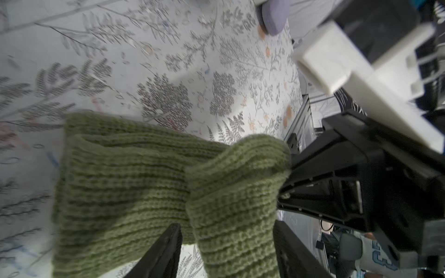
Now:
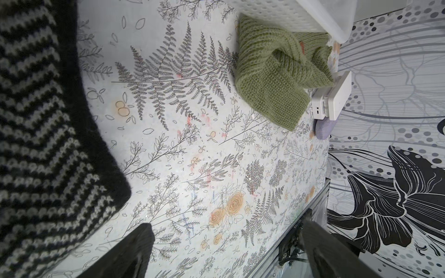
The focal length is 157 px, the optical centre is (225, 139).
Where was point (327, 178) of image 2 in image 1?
[304, 95]
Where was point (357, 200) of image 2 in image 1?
[341, 103]
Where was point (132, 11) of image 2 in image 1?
out of view
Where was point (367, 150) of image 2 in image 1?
hidden
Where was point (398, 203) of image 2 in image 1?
hidden
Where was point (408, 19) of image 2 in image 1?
out of view
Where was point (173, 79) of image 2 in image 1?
out of view
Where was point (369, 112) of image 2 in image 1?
out of view
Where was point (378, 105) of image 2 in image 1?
out of view
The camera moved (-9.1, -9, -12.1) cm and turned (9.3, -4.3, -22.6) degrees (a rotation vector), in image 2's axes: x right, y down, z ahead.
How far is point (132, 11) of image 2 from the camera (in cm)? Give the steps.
Match in image 1: out of view, so can't triangulate
Estimated depth ≈ 13.6 cm
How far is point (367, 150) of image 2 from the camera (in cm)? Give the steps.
Match in image 1: hidden, so can't triangulate
Estimated depth ≈ 57.9 cm
